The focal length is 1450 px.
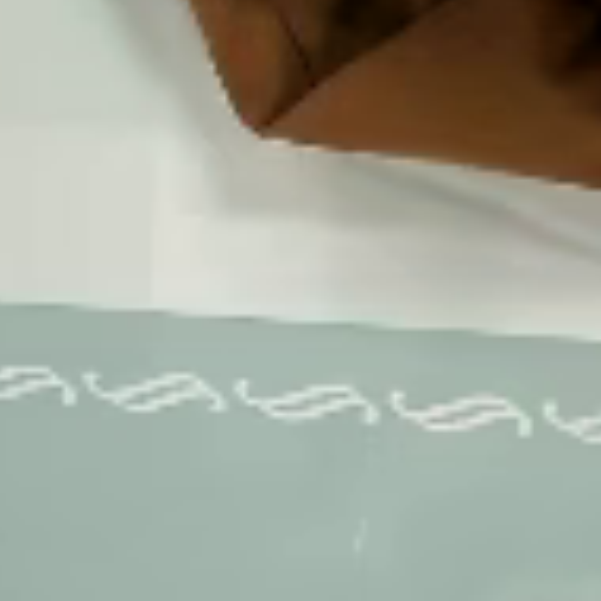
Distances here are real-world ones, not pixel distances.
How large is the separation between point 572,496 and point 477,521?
23 millimetres

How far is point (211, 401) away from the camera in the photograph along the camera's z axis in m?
0.34

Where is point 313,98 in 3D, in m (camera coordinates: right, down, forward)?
(0.002, -0.042, 0.311)

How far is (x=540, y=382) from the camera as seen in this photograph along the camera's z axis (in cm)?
34.2

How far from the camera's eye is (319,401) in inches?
13.48

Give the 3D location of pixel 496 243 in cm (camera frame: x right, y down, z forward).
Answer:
(4.4, -1.3, 33.7)

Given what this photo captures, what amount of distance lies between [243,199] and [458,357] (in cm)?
6.2

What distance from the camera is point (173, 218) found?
336 mm

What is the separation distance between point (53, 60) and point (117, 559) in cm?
11.9

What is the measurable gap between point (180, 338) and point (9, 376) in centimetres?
4.2

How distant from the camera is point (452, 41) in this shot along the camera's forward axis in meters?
0.31

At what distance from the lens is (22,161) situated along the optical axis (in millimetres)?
334

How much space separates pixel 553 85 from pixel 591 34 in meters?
0.01

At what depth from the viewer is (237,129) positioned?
13.11 inches

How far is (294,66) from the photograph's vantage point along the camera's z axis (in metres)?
0.33

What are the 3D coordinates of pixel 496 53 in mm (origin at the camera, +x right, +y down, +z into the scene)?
(40, -51, 311)

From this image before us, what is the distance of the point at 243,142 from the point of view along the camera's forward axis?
0.33 metres

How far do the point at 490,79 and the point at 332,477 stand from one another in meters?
0.10
